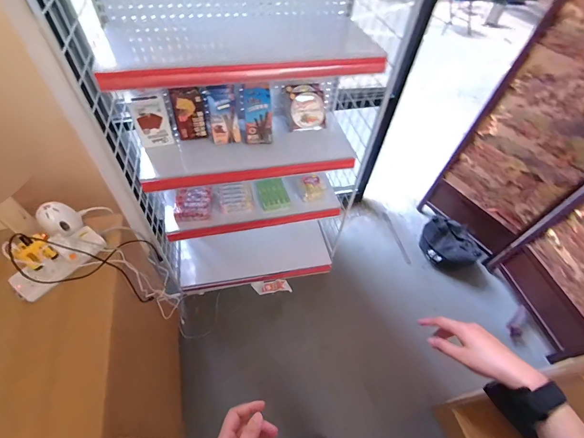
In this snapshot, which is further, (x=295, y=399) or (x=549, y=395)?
(x=295, y=399)

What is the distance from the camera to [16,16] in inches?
27.44

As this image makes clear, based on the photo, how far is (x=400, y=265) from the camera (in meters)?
1.587

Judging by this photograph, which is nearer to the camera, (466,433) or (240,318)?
(466,433)

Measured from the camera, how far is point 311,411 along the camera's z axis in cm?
123.2

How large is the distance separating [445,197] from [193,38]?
4.727ft

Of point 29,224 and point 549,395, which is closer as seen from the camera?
point 549,395

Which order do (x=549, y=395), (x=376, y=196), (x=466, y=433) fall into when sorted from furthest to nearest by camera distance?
(x=376, y=196), (x=466, y=433), (x=549, y=395)

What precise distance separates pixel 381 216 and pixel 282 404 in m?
1.117

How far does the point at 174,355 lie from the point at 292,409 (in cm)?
53.3

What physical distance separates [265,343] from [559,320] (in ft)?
4.204

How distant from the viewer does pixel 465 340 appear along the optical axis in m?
0.438

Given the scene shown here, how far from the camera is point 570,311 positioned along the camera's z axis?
1.271 m

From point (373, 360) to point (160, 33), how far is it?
1395 mm

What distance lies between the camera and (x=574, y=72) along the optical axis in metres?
1.031

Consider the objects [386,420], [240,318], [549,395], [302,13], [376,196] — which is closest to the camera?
[549,395]

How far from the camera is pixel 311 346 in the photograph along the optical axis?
4.425 ft

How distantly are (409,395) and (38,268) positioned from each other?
127.7cm

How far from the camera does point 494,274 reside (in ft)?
5.196

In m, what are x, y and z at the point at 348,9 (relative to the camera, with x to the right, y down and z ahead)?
(0.171, -0.633, 0.902)

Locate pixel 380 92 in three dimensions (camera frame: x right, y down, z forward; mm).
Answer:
(252, -364, 859)

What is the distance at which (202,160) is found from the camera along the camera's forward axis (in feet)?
3.789

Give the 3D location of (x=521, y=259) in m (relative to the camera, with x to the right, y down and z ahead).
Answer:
(1.087, 0.190, 1.442)
